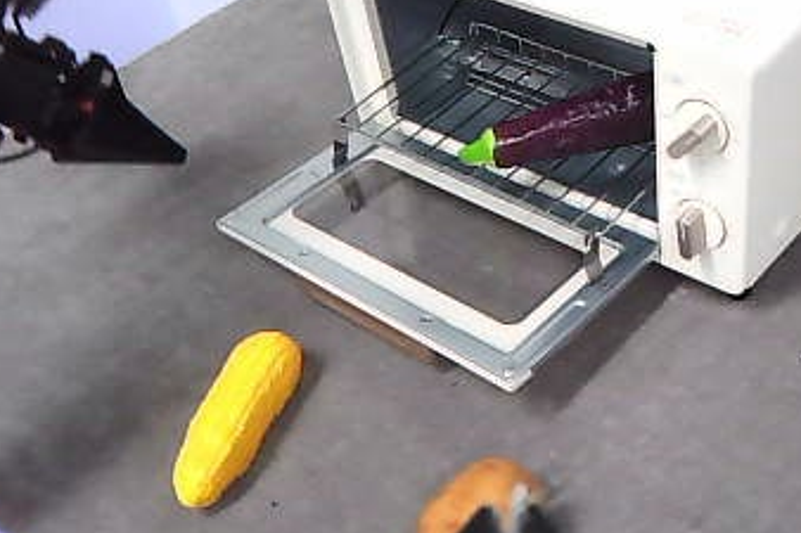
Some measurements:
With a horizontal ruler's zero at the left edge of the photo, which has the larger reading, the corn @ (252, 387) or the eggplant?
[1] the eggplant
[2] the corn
1
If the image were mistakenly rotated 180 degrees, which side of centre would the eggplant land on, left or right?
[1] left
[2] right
1
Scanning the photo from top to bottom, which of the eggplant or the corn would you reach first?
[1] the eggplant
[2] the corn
1
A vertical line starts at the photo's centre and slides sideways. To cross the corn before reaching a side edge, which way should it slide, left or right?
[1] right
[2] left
2
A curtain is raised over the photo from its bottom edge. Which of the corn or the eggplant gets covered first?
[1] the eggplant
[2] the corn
2
